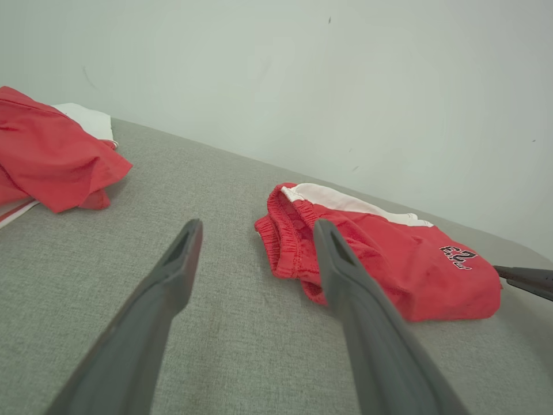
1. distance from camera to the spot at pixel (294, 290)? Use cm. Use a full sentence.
The spot at pixel (294, 290) sits 24.1 cm from the camera.
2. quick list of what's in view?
two red and white garments, grey surface, pale wall, dark gripper fingers
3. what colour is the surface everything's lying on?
grey
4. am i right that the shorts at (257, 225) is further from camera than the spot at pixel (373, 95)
No
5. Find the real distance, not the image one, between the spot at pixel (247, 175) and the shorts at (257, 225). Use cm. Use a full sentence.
Going straight from the spot at pixel (247, 175) to the shorts at (257, 225) covers 12.9 cm.
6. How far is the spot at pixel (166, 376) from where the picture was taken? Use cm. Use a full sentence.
The spot at pixel (166, 376) sits 16.4 cm from the camera.
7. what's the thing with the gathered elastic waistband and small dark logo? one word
shorts
